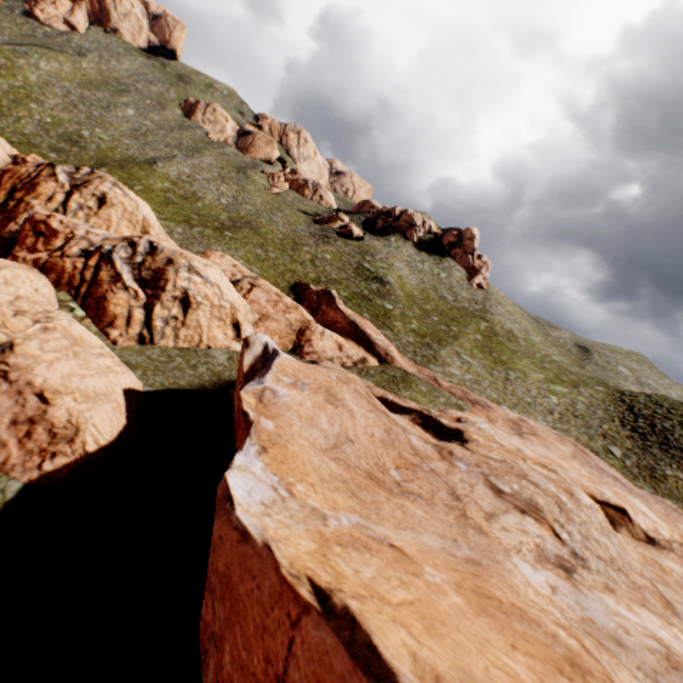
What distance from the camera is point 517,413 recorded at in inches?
1717

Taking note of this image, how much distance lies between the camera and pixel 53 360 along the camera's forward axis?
2263cm

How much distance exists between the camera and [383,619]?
9.19 m

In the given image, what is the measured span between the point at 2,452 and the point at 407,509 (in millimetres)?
17331

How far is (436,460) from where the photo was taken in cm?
2159

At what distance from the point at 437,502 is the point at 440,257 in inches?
2548

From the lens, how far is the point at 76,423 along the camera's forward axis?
20.6 m

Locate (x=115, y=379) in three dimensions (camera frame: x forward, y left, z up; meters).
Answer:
(25.53, 12.92, -2.11)

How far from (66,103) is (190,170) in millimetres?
24604

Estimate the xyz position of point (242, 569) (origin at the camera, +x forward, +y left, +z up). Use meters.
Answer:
(10.56, 2.26, -5.10)

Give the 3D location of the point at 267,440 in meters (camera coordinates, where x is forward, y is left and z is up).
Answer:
(16.03, 2.59, -3.41)

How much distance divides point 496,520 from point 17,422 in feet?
68.8

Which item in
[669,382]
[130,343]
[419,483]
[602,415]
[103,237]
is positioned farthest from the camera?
[669,382]

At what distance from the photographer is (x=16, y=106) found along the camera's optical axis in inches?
2584

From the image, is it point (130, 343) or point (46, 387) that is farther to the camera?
point (130, 343)

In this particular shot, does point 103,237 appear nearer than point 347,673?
No

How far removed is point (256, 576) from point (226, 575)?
1196 millimetres

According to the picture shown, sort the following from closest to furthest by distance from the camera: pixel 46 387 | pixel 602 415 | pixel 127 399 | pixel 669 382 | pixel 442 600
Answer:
1. pixel 442 600
2. pixel 46 387
3. pixel 127 399
4. pixel 602 415
5. pixel 669 382

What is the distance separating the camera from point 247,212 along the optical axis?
71.7 meters

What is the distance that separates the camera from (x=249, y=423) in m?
16.9

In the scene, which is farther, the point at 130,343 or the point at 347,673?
the point at 130,343

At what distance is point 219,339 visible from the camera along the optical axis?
35.7 meters

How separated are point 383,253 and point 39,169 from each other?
156 ft
